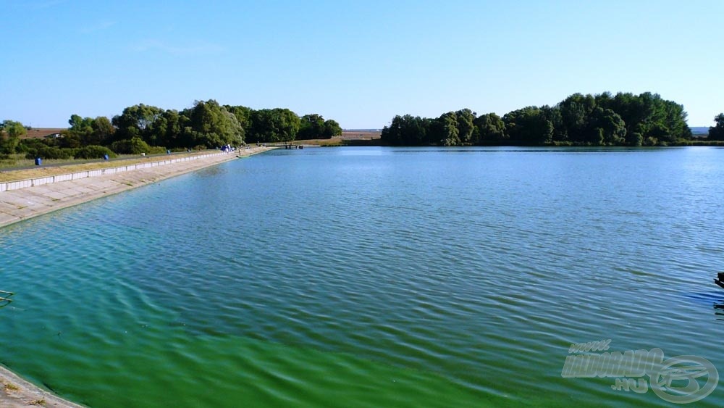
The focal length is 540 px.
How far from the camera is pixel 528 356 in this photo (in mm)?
8320

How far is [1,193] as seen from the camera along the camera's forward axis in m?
25.2

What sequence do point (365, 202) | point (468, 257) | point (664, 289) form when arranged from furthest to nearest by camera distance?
point (365, 202) > point (468, 257) > point (664, 289)

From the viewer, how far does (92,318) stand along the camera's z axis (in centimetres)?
1015

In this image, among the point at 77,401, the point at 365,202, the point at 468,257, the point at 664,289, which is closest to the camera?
the point at 77,401

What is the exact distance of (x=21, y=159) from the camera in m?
49.1

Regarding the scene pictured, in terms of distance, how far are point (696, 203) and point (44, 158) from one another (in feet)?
195

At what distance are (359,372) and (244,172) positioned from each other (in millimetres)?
51595

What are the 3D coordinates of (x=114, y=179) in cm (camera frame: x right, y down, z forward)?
(-1823, -181, 3947)

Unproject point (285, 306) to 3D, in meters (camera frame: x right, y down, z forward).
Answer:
(-1.54, 2.06, 10.81)

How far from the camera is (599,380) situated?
7.58 meters

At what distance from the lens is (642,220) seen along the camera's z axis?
2144 centimetres

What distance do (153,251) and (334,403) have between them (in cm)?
1117

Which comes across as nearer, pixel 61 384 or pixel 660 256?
pixel 61 384

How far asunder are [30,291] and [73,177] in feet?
83.1

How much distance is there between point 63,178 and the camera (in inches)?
1293

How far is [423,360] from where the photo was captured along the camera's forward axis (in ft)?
26.9

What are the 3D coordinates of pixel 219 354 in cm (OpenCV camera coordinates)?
(-226, 237, 847)

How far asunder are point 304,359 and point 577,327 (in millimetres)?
4891

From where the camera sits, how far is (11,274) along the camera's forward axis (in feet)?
44.2

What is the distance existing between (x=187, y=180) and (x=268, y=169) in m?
16.8

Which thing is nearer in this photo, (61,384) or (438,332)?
(61,384)

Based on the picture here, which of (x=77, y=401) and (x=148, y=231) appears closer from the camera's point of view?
(x=77, y=401)
